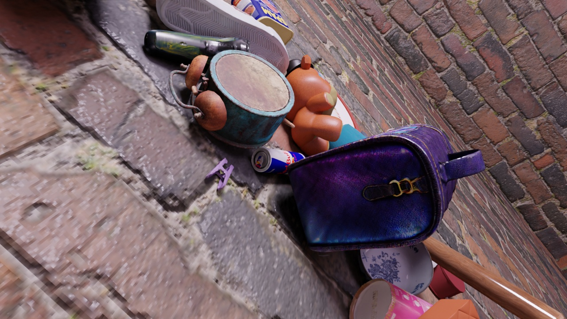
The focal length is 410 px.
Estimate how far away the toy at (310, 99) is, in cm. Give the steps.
Edges: (303, 56), (320, 153)
Real size ≈ 16.3 cm
Size in the image = sqrt((320 - 303)^2 + (153 - 56)^2) = 98 px
Depth = focal length * real size / size in the image = 410 * 16.3 / 98 = 68.2 cm
